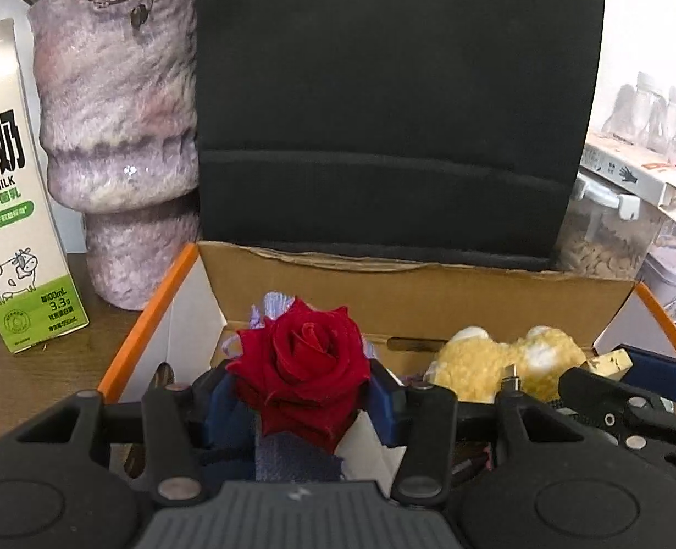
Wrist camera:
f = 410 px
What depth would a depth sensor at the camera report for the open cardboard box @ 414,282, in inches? The camera is 10.1in from the open cardboard box @ 414,282.
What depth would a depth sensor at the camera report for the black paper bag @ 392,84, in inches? The camera is 8.7in from the black paper bag @ 392,84.
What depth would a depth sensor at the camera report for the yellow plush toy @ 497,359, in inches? The camera is 8.1in from the yellow plush toy @ 497,359.
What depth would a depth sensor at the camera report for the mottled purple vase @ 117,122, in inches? The camera is 7.9in from the mottled purple vase @ 117,122.
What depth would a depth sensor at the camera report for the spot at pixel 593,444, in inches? The camera is 2.6in from the spot at pixel 593,444.
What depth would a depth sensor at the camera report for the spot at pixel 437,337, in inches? The camera is 11.2in from the spot at pixel 437,337.
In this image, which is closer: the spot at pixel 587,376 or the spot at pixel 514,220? That's the spot at pixel 587,376.
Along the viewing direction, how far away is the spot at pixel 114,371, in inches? It's 6.1in away.
